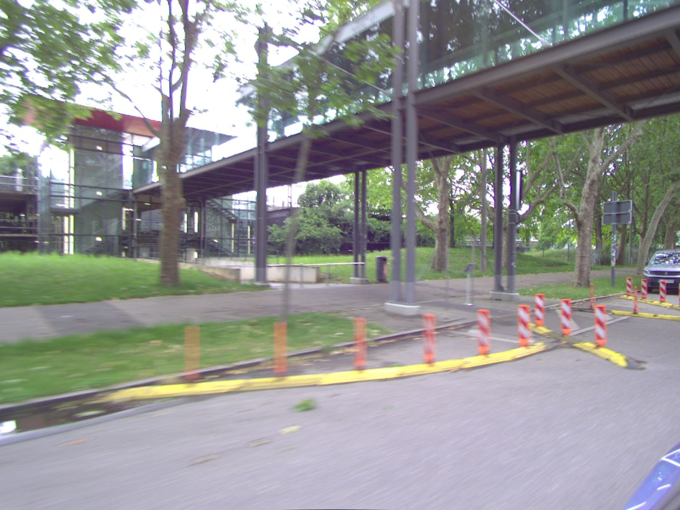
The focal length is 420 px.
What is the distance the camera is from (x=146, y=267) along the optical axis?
19.0m

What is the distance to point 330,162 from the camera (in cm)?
1742

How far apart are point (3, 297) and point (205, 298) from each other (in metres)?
4.69

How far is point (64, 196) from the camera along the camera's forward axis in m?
26.1

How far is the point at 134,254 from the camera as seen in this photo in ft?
93.4

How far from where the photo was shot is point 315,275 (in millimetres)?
20396

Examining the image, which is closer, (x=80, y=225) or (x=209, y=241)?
(x=80, y=225)

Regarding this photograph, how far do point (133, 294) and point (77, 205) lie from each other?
20.5 meters

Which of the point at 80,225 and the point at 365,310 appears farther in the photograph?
the point at 80,225

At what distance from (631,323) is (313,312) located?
7.05 meters

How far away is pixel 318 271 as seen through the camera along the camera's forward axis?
20.4 meters

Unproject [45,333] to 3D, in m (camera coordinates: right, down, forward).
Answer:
(-5.17, 1.32, 7.38)

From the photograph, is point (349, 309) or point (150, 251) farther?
point (150, 251)

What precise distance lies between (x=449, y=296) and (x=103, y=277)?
11298 millimetres

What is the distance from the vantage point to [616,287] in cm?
1787

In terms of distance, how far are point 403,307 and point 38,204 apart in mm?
30560

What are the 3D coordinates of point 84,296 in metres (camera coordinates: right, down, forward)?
(-6.64, 1.04, 10.92)

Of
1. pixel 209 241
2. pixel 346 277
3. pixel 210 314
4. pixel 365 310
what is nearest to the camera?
pixel 210 314

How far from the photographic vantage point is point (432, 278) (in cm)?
2011

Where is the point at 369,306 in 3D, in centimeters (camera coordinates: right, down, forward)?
(82, 134, 1148)

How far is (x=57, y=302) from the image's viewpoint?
10.3 meters

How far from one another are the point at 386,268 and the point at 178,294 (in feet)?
44.0

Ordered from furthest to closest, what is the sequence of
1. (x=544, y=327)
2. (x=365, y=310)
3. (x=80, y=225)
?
(x=80, y=225)
(x=365, y=310)
(x=544, y=327)
